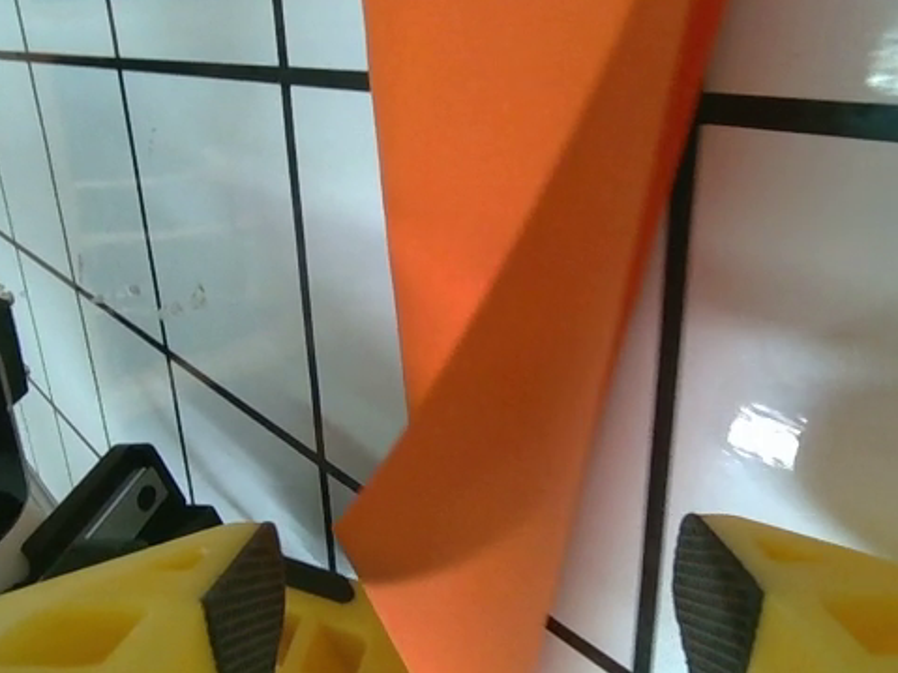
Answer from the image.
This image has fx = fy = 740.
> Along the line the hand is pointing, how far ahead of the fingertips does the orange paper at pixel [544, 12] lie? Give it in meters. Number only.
0.040
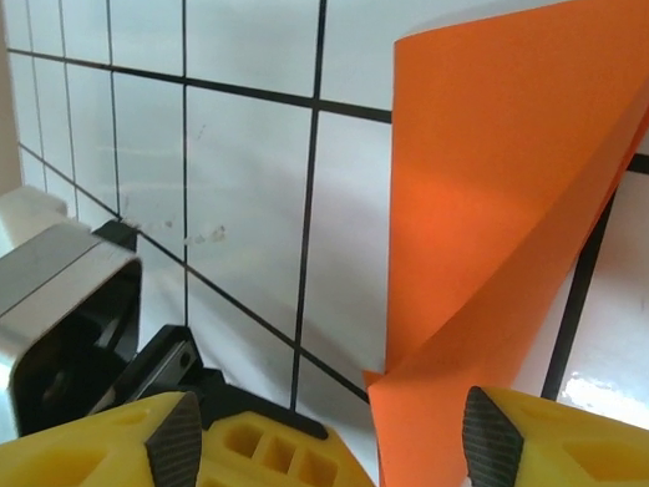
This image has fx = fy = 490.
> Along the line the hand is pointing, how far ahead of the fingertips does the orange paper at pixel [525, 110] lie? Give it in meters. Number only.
0.051
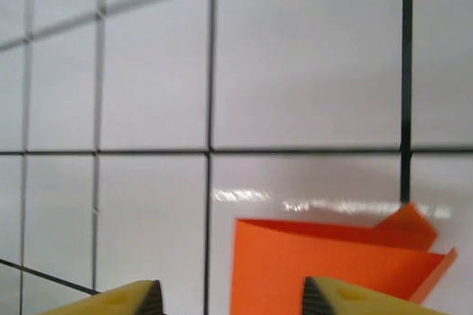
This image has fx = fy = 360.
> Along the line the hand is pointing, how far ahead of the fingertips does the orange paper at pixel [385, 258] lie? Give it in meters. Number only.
0.043
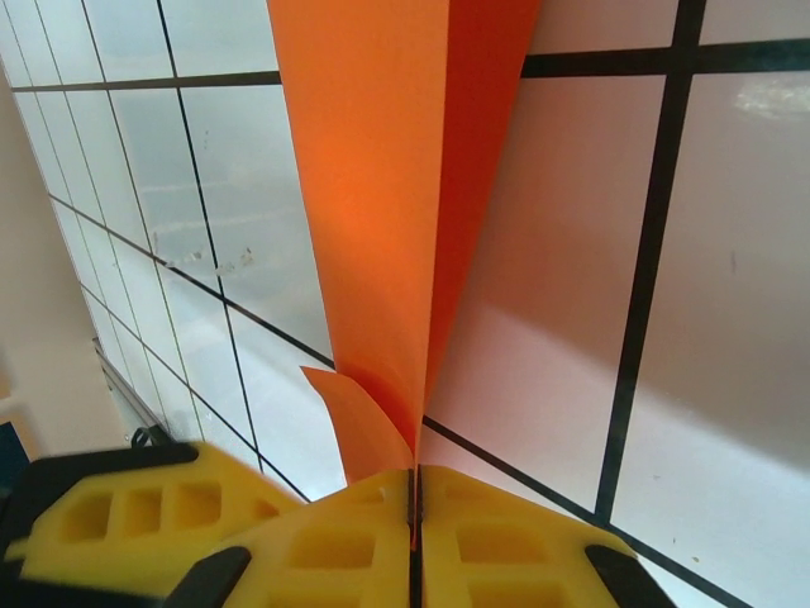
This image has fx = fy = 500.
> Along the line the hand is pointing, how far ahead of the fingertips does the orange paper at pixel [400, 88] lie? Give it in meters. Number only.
0.050
